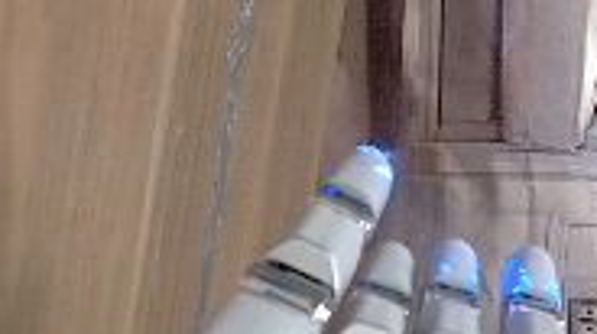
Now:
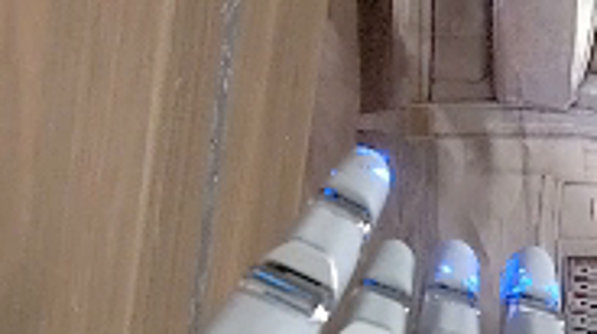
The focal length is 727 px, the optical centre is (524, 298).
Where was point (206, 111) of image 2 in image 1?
[209, 156]
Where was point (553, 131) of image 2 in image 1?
[559, 172]
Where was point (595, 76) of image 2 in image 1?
out of view
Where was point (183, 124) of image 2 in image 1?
[184, 170]
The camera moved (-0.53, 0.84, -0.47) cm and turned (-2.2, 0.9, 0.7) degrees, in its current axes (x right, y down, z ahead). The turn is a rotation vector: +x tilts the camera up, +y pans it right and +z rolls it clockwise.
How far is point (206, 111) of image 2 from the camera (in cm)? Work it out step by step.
Same point in image 1: (209, 156)
Lens distortion: small, but non-square pixels can throw off triangulation
Estimated depth ≈ 35.6 cm
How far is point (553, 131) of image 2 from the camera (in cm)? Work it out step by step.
Same point in image 1: (559, 172)
Lens distortion: small, but non-square pixels can throw off triangulation
Estimated depth ≈ 60.0 cm
